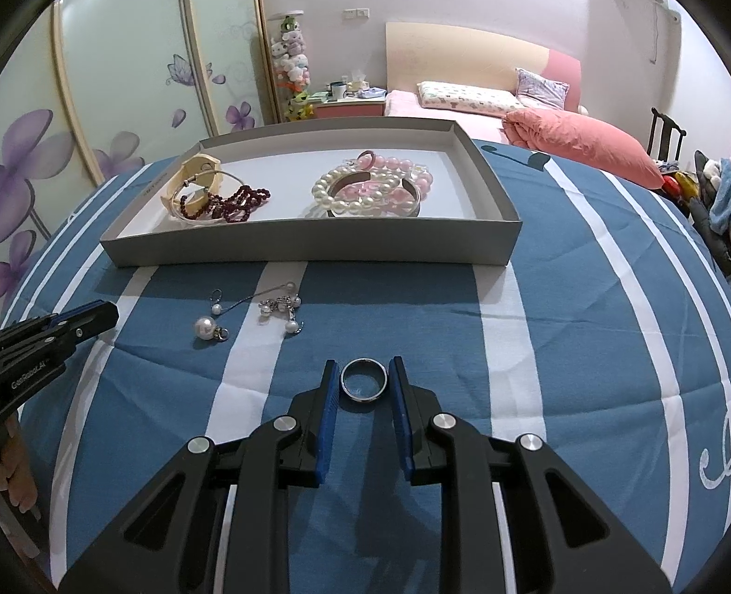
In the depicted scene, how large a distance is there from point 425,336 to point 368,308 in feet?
0.111

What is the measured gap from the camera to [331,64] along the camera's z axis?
1564 mm

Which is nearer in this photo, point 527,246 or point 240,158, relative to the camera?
point 527,246

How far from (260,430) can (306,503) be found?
5.0 centimetres

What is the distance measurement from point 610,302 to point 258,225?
0.235 meters

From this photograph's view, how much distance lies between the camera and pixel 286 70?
1.457 m

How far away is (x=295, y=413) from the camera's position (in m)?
0.085

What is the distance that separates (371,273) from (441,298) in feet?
0.144

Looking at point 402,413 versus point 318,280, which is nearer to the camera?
point 402,413

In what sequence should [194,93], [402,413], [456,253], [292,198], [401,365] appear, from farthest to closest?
[194,93], [292,198], [456,253], [401,365], [402,413]

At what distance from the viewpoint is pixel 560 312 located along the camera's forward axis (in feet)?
0.471

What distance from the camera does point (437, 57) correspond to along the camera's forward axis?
1.394 metres

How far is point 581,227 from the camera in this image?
7.75 inches

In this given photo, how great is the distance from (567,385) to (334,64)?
2270mm

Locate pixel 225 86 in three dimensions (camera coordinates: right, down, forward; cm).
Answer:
(-81.0, -122.1, 118.6)

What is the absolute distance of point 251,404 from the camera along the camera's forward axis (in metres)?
0.121

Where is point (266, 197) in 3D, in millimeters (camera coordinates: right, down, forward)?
(-84, -85, 223)

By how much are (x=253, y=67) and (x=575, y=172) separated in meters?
2.080

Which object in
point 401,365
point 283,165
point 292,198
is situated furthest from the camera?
point 283,165

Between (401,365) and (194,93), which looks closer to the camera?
(401,365)

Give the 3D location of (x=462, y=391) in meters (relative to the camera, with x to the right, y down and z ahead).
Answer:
(0.044, 0.043, 0.121)

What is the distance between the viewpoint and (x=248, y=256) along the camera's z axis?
175 mm

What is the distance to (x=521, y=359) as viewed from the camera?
0.128 meters
